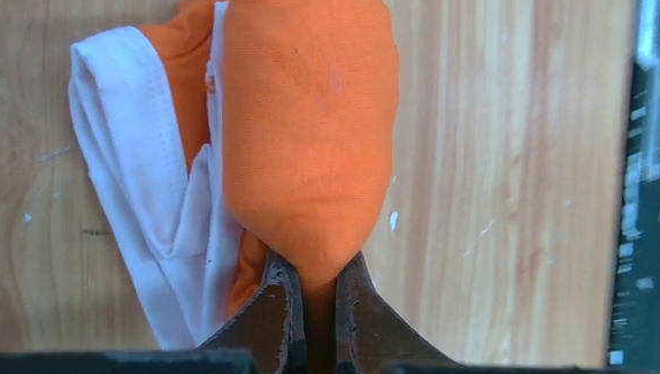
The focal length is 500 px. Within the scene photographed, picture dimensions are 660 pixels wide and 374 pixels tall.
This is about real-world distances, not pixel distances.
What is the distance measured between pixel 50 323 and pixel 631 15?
281mm

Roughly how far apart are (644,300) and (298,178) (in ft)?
0.809

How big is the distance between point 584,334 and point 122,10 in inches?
9.79

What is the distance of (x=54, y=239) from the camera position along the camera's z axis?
13.6 centimetres

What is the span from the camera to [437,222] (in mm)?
198

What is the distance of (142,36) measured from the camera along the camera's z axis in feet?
0.418

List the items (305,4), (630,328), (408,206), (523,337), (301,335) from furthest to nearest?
(630,328), (523,337), (408,206), (305,4), (301,335)

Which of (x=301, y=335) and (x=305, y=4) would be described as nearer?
(x=301, y=335)

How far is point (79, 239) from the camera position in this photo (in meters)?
0.139

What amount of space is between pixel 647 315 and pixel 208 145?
0.264m

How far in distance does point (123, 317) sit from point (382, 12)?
0.370ft

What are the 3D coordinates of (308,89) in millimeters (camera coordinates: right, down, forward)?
(-5, -22, 114)

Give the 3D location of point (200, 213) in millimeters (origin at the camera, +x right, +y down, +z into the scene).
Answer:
(-35, 7, 133)

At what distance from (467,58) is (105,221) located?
146mm

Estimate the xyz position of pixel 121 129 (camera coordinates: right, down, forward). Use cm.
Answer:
(-5.4, -1.5, 12.7)

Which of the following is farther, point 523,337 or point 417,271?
point 523,337

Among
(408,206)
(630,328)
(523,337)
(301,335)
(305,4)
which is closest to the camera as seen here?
(301,335)

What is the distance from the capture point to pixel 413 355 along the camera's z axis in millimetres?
75

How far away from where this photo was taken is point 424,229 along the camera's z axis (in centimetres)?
19.5

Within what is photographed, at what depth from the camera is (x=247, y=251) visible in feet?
0.418

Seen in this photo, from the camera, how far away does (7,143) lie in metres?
0.129

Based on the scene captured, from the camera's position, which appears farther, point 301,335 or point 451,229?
point 451,229

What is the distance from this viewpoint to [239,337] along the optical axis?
81 mm
